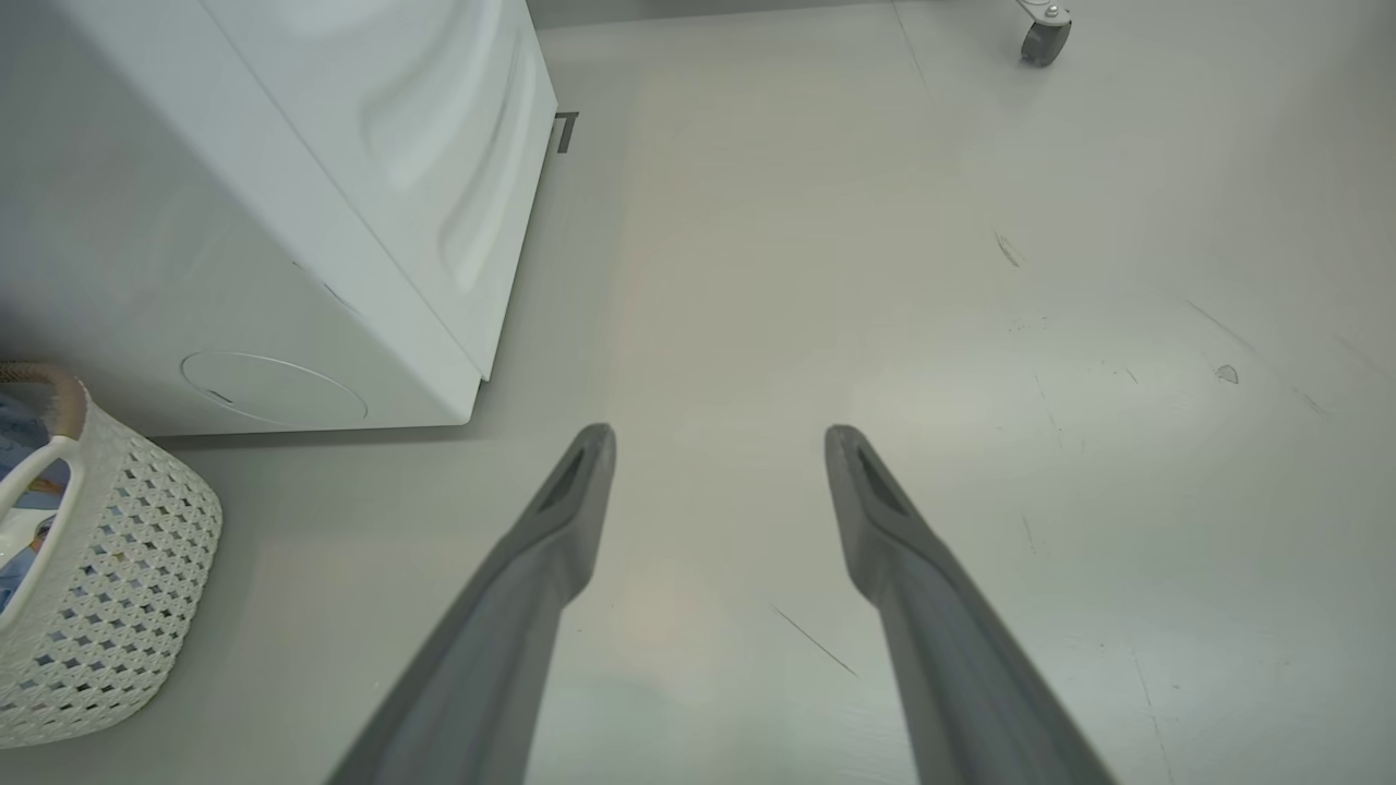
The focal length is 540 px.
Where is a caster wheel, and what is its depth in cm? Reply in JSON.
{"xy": [1044, 41], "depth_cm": 64.2}
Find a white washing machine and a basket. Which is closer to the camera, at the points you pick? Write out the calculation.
White washing machine: pixel (274, 151), depth: about 24.1 cm
Basket: pixel (99, 612), depth: about 31.5 cm
Depths: 24.1 < 31.5
Closer to the camera: white washing machine
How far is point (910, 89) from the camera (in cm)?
65.9
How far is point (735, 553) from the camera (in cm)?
39.6
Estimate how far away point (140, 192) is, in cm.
22.4
